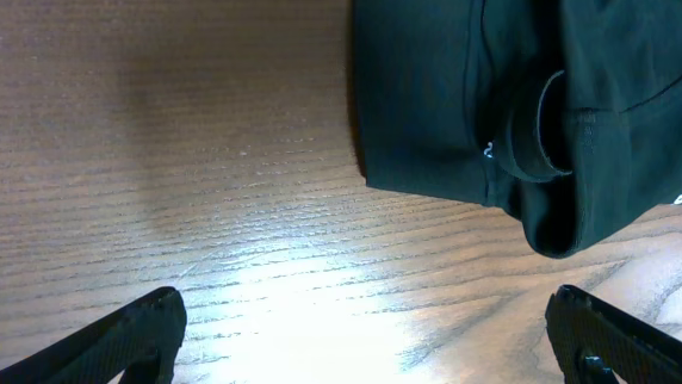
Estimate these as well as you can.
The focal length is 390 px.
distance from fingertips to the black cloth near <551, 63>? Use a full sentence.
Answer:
The separation between the fingertips and the black cloth near <551, 63> measures 16.1 centimeters.
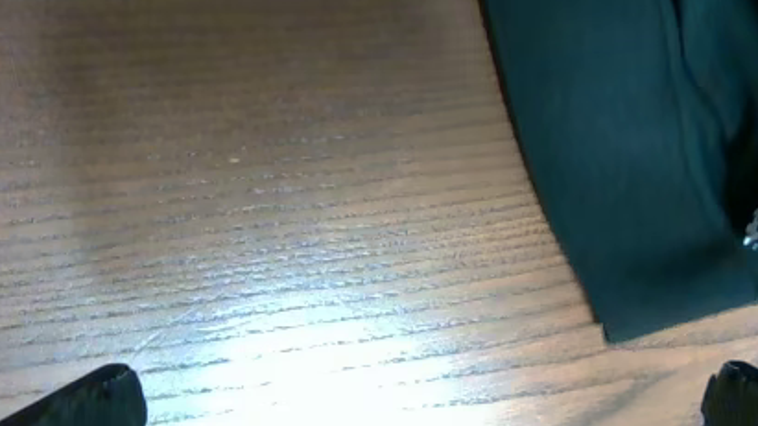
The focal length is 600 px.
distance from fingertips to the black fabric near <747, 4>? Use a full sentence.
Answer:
The separation between the fingertips and the black fabric near <747, 4> measures 19.1 centimeters.
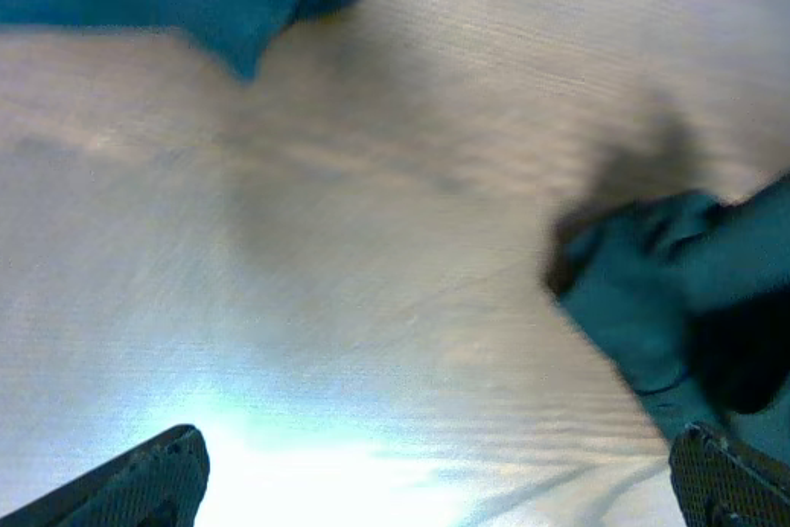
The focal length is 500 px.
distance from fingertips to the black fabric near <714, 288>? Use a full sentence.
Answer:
The separation between the fingertips and the black fabric near <714, 288> measures 24.6 centimeters.
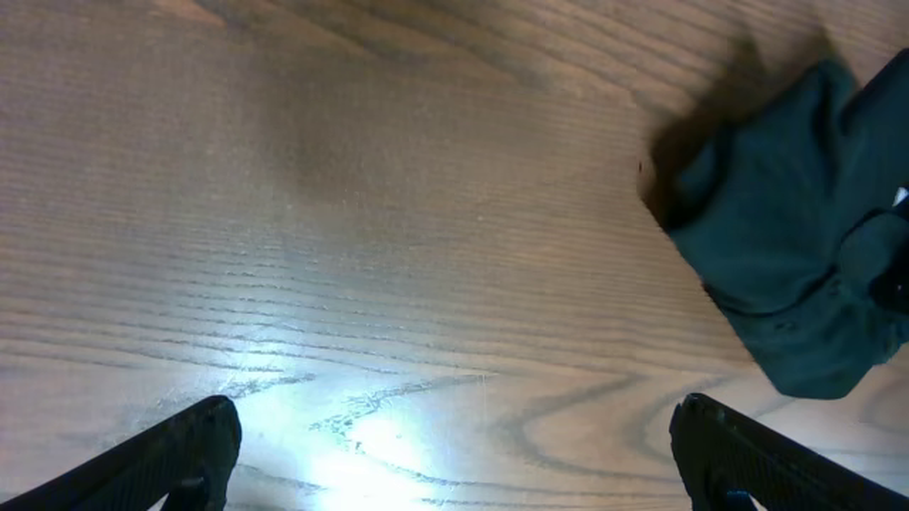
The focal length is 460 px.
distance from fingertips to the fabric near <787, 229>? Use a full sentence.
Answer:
The separation between the fingertips and the fabric near <787, 229> measures 28.4 centimeters.
